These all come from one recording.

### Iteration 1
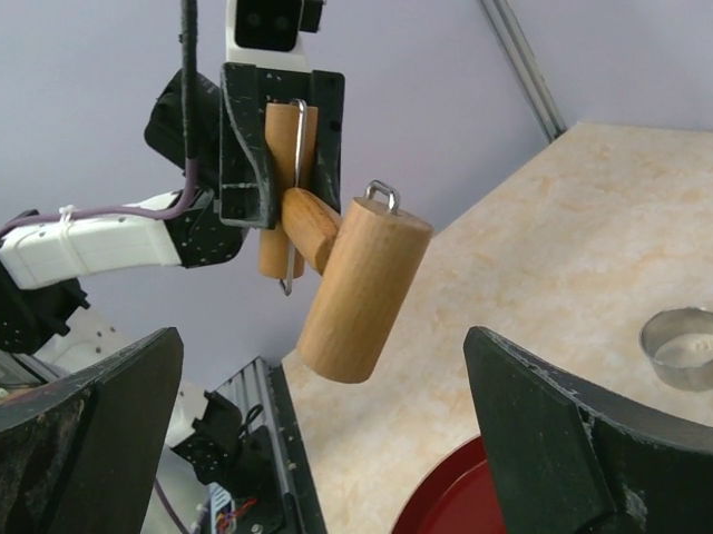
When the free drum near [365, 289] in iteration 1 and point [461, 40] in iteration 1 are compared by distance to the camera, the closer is the free drum near [365, 289] in iteration 1.
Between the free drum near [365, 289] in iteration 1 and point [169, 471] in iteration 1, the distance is 78.8 cm.

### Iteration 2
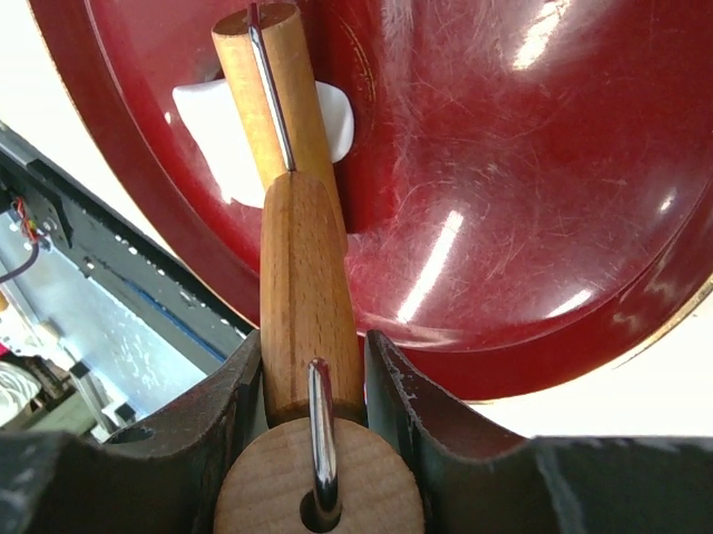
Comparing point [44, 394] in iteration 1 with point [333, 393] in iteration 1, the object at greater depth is point [333, 393] in iteration 1.

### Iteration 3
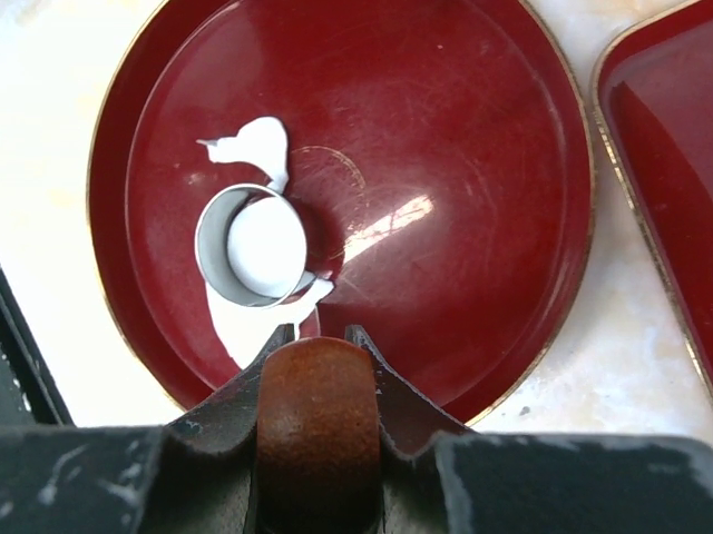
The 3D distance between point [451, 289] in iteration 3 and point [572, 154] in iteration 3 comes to 9.3 cm.

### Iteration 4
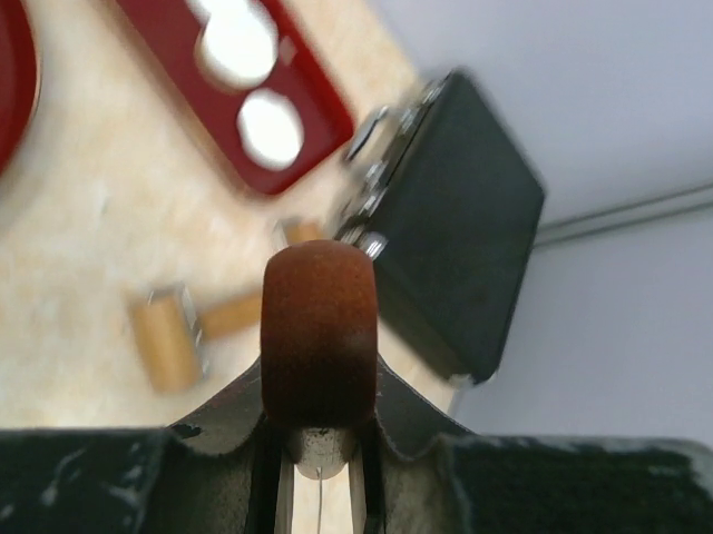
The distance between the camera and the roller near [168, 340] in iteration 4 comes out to 29.9 cm.
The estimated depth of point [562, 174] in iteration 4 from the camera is 63.1 cm.
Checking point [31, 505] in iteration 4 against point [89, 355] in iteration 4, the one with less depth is point [31, 505] in iteration 4.
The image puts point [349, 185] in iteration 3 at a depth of 28.4 cm.
